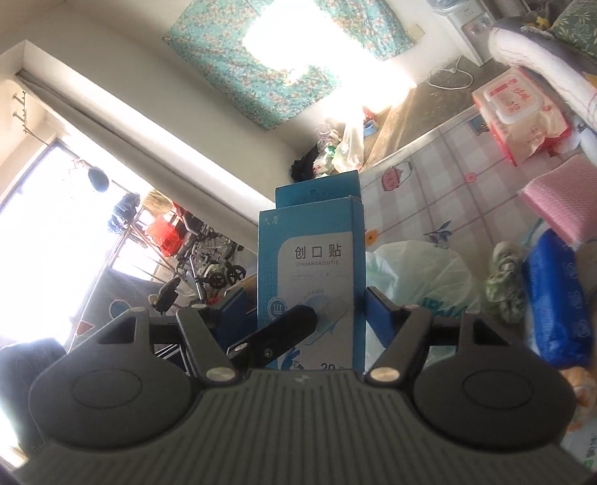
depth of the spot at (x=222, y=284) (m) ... 2.65
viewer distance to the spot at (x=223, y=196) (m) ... 1.97
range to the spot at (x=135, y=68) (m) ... 1.53
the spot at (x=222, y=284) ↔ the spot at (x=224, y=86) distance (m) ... 1.82
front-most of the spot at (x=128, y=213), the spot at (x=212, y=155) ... spot at (x=212, y=155)
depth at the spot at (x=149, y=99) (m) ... 1.55
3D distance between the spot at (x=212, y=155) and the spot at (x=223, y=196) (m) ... 0.33
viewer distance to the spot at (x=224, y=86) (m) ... 1.89
